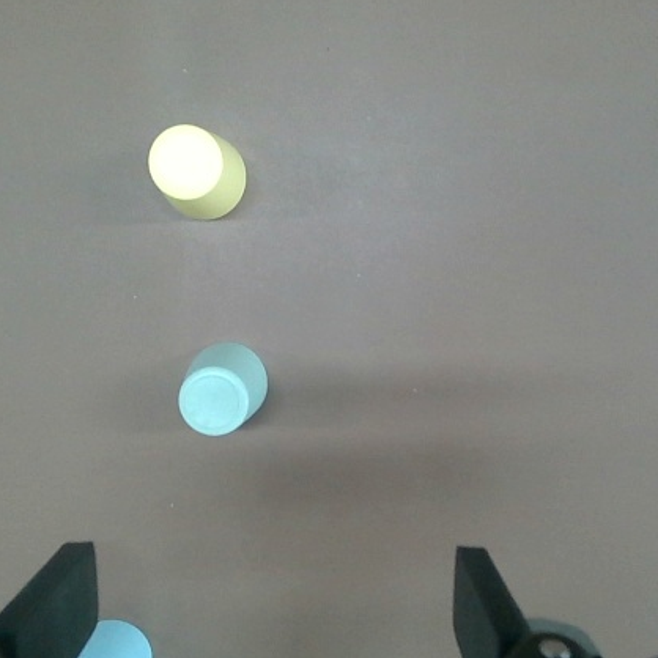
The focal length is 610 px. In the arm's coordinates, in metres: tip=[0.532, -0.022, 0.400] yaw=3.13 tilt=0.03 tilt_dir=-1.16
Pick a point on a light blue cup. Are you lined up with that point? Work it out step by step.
Light blue cup: pixel (225, 384)
Where the gripper would land: (311, 364)
Offset right in the image ≈ -0.066 m
Offset up in the image ≈ -0.005 m
Image right, in the arm's axes = (cos(yaw), sin(yaw)) = (cos(3.13), sin(3.13)) = (-1.000, 0.012)
Image up, in the arm's axes = (-sin(yaw), cos(yaw)) = (-0.012, -1.000)
Move = offset right * image right + offset up * image up = -0.066 * (-1.000, 0.012) + (-0.005) * (-0.012, -1.000) = (0.066, 0.004) m
New position = tip + move = (0.532, -0.022) + (0.066, 0.004) = (0.598, -0.018) m
Distance to move = sqrt(0.066^2 + 0.004^2) = 0.066 m
Lined up (within 0.02 m)? 0.066 >= 0.02, so no
